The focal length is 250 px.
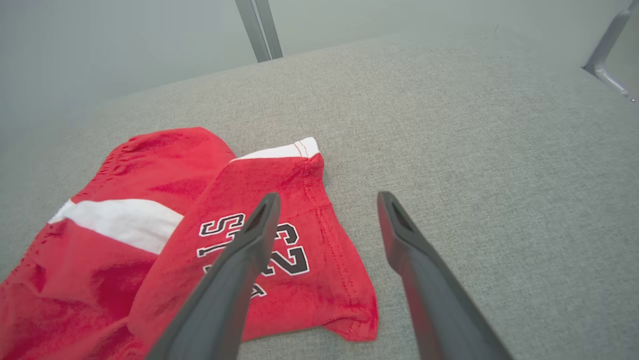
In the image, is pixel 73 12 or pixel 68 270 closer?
pixel 68 270

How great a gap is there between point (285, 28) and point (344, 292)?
26.98 inches

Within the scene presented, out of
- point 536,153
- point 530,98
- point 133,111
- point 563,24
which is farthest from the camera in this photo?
point 563,24

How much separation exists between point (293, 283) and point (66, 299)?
134 millimetres

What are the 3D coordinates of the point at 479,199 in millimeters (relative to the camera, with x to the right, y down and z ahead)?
(128, 17, 195)

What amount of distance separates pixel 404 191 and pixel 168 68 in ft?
2.480

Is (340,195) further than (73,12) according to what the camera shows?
No

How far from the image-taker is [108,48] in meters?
0.621

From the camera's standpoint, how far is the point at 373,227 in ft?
0.635

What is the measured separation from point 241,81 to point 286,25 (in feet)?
1.217

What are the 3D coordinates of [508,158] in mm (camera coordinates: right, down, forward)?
(168, -18, 214)

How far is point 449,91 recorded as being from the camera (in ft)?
0.916

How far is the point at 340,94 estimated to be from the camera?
0.990 ft

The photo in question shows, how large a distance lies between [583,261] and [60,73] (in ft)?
3.556

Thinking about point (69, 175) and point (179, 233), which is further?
point (69, 175)

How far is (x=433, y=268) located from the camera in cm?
7.1

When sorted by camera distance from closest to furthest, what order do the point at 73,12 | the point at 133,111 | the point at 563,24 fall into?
the point at 133,111, the point at 73,12, the point at 563,24

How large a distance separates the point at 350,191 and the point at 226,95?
0.243 m

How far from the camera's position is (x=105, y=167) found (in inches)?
8.34

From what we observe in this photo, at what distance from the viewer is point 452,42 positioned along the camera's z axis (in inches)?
14.06

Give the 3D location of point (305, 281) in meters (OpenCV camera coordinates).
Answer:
(-0.009, 0.066, 0.158)

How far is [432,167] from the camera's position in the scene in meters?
0.217

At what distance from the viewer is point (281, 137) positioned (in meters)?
0.266
